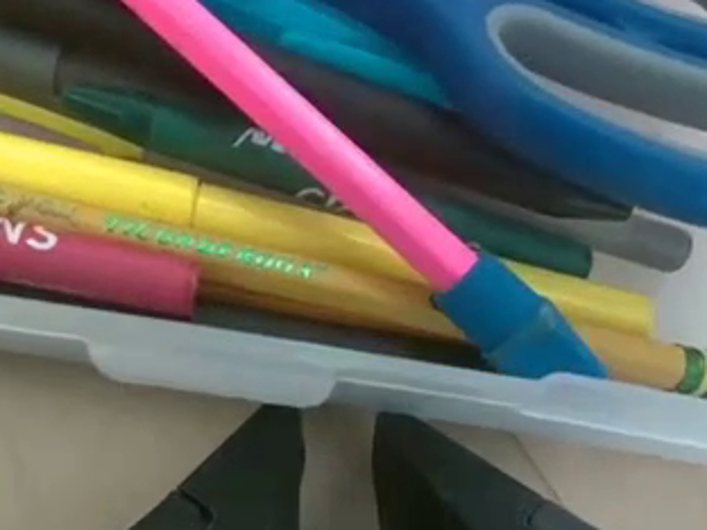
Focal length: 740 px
In camera coordinates, the spot at pixel 216,127 has a depth of 10.6 centimeters.
In camera coordinates, the spot at pixel 28,75 has a depth of 10.5 centimeters.
In camera coordinates, the spot at pixel 180,257 has a depth of 9.7 centimeters.
In camera coordinates, the spot at pixel 279,123 has a depth of 9.6 centimeters.
In camera coordinates, the spot at pixel 597,503 has a depth of 12.4 centimeters.
In camera coordinates, the spot at pixel 209,304 has a depth of 10.1 centimeters.
In this image, the depth of the spot at pixel 66,98 is roughly 10.5 centimeters.
